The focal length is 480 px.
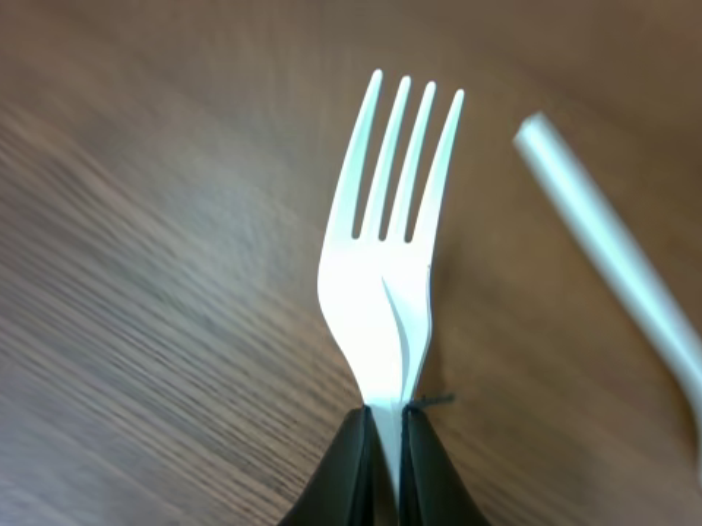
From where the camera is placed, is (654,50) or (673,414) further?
(654,50)

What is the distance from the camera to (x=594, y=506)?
133 mm

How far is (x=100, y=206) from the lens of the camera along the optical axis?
0.151 metres

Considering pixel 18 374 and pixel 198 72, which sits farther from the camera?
pixel 198 72

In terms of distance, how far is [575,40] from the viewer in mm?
167

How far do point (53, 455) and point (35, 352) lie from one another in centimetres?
2.9

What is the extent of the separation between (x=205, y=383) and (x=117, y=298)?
3.6 centimetres

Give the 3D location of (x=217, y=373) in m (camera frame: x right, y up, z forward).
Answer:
(-0.038, -0.032, 0.141)

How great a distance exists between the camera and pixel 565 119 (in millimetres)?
160

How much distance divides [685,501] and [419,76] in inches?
6.29

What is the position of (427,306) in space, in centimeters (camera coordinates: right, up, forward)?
(2.4, -1.3, 14.6)

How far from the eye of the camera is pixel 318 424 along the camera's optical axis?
0.138 metres

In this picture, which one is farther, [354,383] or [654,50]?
[654,50]

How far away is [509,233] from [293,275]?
0.070m

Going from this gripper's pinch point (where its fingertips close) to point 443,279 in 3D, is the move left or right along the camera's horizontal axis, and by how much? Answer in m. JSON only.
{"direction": "right", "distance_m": 0.022}

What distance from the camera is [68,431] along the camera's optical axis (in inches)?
5.41

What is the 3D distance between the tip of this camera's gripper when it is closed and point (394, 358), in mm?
47

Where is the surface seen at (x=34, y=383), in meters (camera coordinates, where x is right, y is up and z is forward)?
(-0.089, -0.034, 0.140)

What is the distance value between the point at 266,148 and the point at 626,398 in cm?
13.9

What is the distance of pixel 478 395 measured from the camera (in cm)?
14.0

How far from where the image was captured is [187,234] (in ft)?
0.491

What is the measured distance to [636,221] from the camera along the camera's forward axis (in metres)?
0.152

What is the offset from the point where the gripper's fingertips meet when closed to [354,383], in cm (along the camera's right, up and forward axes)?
(-0.6, -0.2, 4.6)

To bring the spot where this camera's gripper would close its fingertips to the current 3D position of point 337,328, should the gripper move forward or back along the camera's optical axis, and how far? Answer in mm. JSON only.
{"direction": "forward", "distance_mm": 49}

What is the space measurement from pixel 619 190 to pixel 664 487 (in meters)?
0.095
